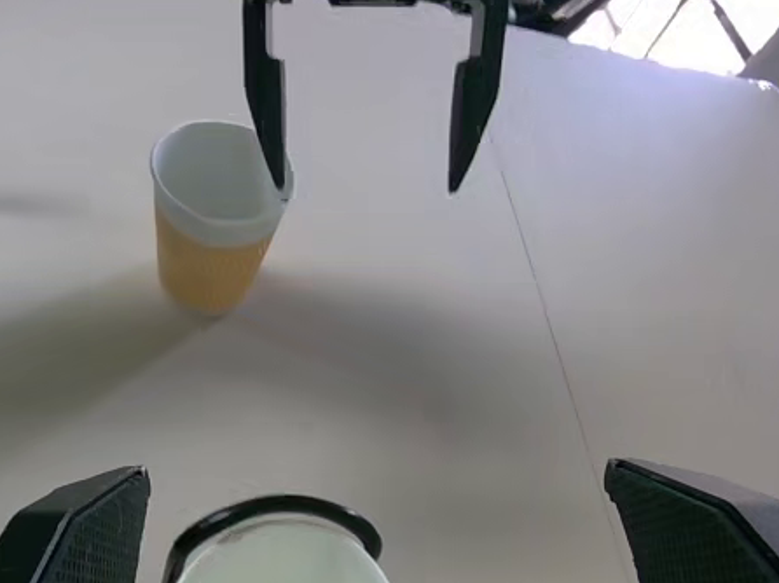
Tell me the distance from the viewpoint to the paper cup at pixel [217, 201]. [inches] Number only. 14.2
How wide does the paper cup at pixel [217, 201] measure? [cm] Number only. 6.0
